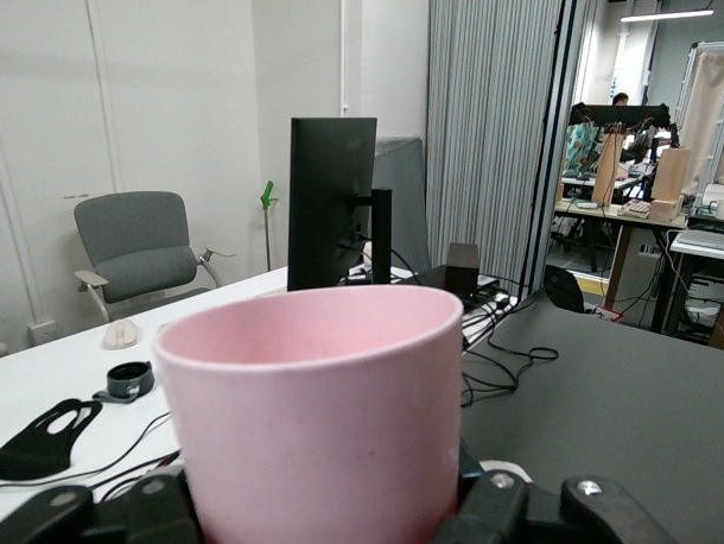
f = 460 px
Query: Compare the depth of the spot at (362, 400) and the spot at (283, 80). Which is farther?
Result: spot at (283, 80)
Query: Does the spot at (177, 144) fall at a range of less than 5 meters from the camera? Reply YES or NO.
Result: YES.
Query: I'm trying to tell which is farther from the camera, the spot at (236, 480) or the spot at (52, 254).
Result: spot at (52, 254)
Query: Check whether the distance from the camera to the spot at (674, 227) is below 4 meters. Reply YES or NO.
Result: YES.
